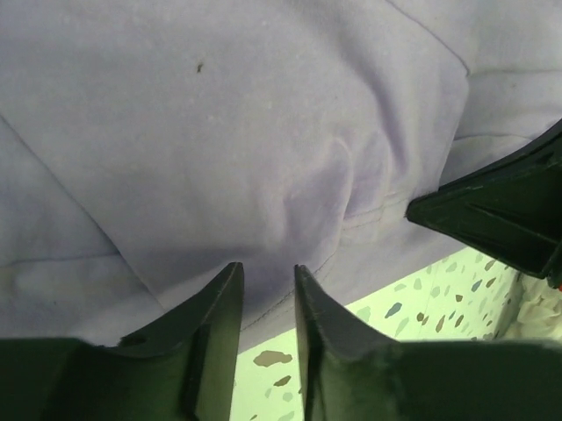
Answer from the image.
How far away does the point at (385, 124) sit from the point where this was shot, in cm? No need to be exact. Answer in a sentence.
From the lens, the point at (385, 124) is about 19 cm away.
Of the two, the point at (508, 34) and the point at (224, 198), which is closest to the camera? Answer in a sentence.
Between the point at (508, 34) and the point at (224, 198), the lens is nearest to the point at (224, 198).
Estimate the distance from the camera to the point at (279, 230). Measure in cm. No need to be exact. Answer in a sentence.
The point at (279, 230) is at a depth of 18 cm.
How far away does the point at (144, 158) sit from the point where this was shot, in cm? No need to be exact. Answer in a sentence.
The depth at the point at (144, 158) is 13 cm.
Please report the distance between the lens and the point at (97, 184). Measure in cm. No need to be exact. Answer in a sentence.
Relative to the camera, the point at (97, 184) sits at a depth of 13 cm.
